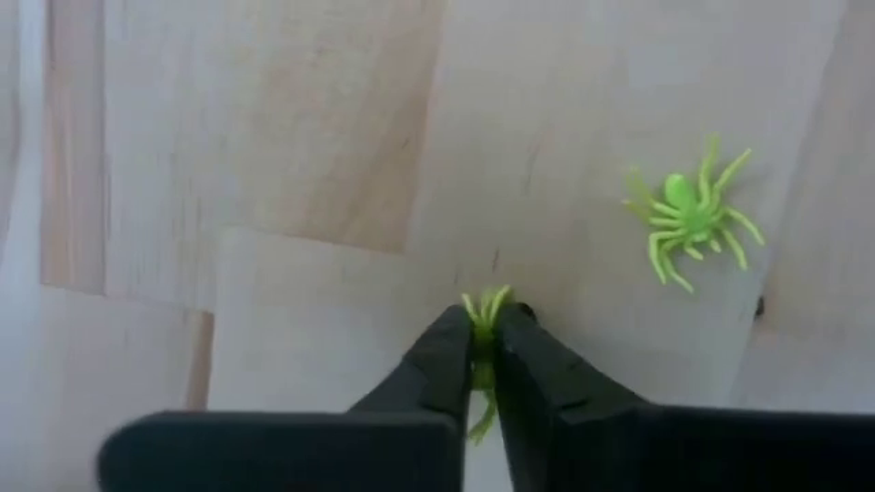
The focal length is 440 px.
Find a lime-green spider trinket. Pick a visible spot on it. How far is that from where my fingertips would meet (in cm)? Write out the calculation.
Where the fingertips would meet: at (481, 327), depth ~ 11.0 cm
Lime-green spider trinket: at (484, 313), depth ~ 10.1 cm
Ahead = object depth - fingertip depth = 10.1 - 11.0 = -0.9 cm
Right of the fingertips ~ 0.0 cm
Down from the fingertips ~ -0.5 cm
Straight-line distance = sqrt(ahead**2 + right**2 + down**2) = sqrt((-0.9)**2 + 0.0**2 + (-0.5)**2) = 1.0 cm
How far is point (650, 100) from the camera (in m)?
0.096
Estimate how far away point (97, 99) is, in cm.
9.9
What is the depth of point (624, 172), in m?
0.099
